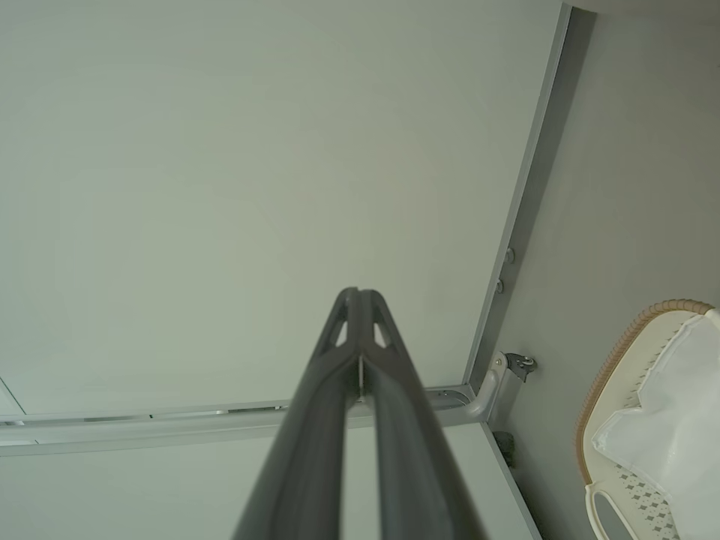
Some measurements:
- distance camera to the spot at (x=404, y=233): 30.1 in
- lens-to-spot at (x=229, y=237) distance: 28.2 in
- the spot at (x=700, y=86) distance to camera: 17.8 in
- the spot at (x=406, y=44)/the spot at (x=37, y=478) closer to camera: The spot at (x=406, y=44)
